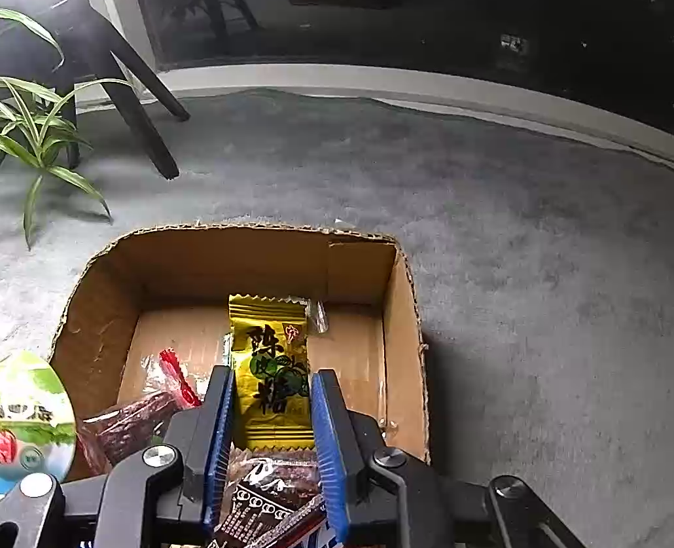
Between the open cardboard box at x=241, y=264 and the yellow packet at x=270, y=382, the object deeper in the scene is the open cardboard box.
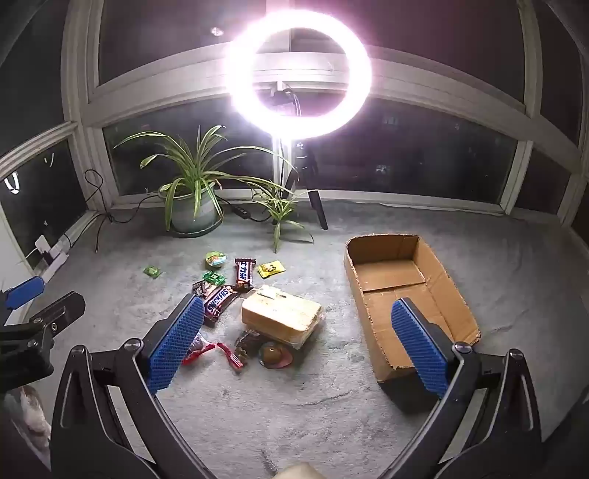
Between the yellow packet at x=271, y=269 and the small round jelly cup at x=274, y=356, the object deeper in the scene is the yellow packet.
